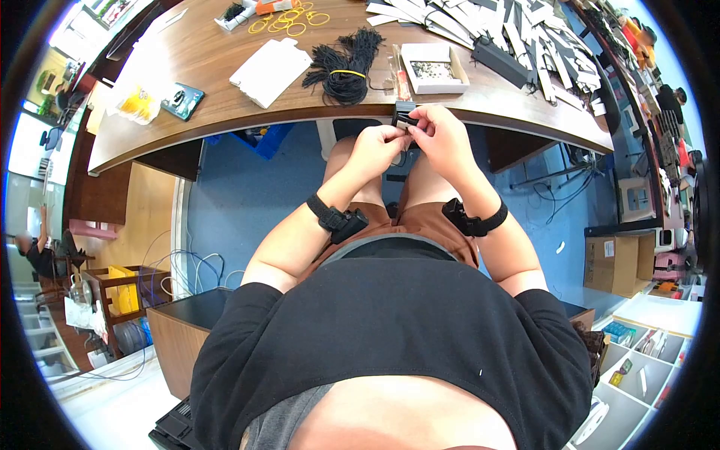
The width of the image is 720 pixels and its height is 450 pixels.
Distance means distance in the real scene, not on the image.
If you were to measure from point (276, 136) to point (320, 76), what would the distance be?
78.6 cm

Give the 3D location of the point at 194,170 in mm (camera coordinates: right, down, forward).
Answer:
(-971, -281, 1089)

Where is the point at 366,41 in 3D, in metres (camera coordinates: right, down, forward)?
(0.013, -0.320, 0.333)

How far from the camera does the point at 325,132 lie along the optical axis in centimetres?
85.2

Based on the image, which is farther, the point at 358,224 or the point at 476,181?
the point at 358,224

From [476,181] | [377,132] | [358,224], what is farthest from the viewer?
[358,224]

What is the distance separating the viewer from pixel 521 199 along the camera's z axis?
107.1 cm

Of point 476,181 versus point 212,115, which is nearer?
point 476,181

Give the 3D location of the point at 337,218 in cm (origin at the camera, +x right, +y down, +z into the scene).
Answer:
(-3.4, 0.1, 34.9)

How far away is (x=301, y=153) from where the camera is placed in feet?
3.57

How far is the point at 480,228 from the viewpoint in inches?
12.49

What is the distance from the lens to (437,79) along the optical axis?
0.34m

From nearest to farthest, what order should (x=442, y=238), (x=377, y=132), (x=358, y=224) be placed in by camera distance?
1. (x=377, y=132)
2. (x=358, y=224)
3. (x=442, y=238)

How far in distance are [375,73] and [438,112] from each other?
156 millimetres

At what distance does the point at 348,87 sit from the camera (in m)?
0.33

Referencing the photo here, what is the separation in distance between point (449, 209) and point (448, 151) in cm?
11.7

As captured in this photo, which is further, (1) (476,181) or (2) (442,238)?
(2) (442,238)

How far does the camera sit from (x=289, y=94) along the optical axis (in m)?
0.35

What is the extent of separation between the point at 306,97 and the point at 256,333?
0.36 metres

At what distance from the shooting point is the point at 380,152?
1.092 feet

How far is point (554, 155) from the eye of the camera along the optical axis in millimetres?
1094

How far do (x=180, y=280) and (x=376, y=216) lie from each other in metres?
1.26

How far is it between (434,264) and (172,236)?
143.8 cm
